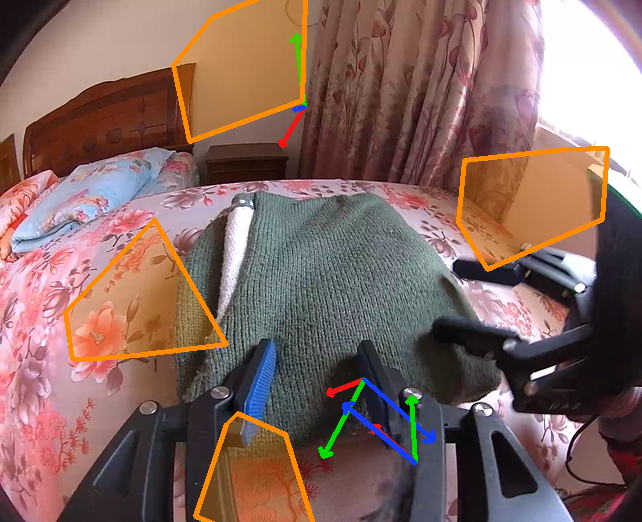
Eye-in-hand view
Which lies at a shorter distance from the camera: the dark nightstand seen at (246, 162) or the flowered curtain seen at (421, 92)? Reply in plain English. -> The flowered curtain is closer to the camera.
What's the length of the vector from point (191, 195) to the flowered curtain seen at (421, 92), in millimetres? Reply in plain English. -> It comes to 664 mm.
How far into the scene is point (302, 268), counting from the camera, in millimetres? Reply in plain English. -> I'd say 161 mm.
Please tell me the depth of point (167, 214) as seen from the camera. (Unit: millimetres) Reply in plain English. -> Close to 313 mm.
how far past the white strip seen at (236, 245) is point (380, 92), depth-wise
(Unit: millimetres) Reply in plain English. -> Depth difference is 495 mm.
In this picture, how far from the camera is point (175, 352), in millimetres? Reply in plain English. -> Somewhere near 119 mm.
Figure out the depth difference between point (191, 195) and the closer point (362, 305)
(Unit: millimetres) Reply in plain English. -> Estimated 220 mm.
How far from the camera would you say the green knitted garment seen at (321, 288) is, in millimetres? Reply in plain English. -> Roughly 150 mm from the viewpoint.
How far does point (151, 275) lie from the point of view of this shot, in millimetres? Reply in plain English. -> Its depth is about 224 mm.
